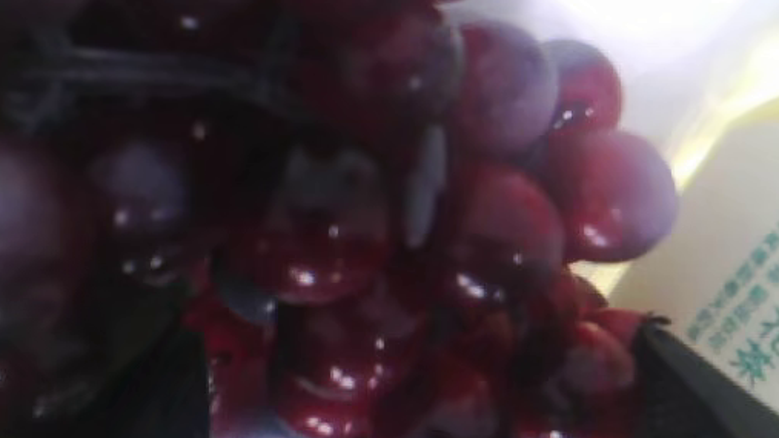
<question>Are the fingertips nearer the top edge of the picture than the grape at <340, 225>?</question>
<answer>no</answer>
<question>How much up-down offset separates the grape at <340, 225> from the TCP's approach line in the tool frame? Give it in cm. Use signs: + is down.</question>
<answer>-4.0</answer>
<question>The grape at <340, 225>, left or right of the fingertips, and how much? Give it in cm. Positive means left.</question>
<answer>0.9</answer>
